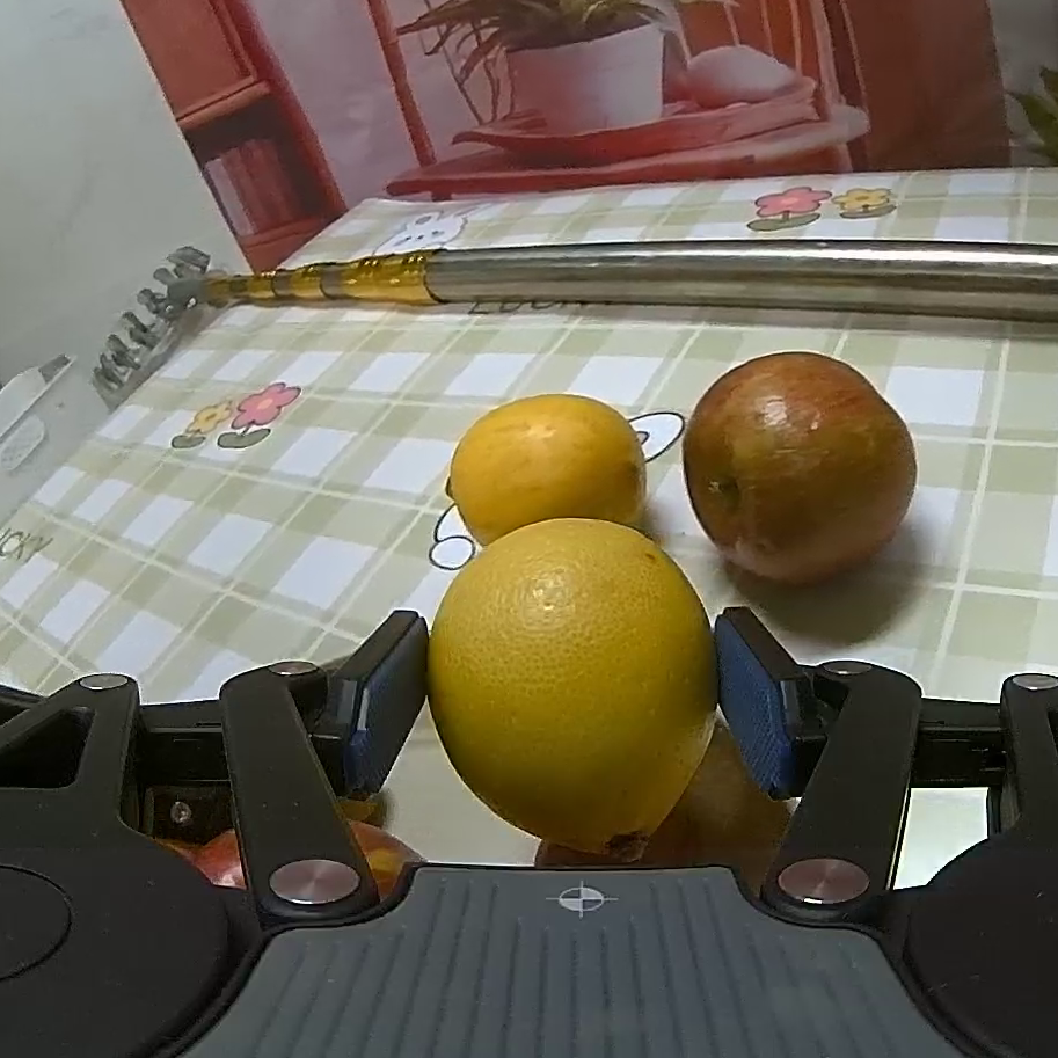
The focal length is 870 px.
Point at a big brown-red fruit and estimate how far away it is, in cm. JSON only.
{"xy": [800, 471], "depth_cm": 21.7}
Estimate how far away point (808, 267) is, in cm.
34.5
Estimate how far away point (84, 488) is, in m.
0.46
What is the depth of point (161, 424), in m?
0.49
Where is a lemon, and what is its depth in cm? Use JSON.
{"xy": [568, 642], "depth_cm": 12.6}
